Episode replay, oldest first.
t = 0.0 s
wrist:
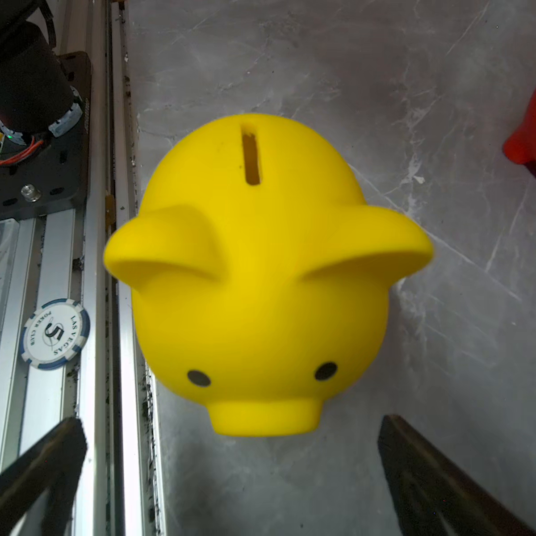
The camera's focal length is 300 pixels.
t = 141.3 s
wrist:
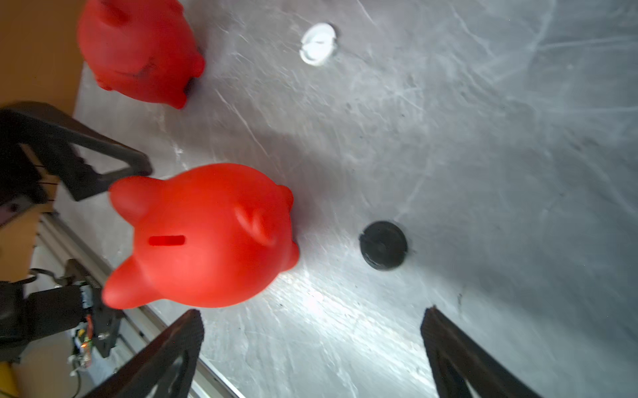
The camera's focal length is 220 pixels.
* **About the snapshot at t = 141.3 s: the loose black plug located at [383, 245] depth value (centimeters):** 17
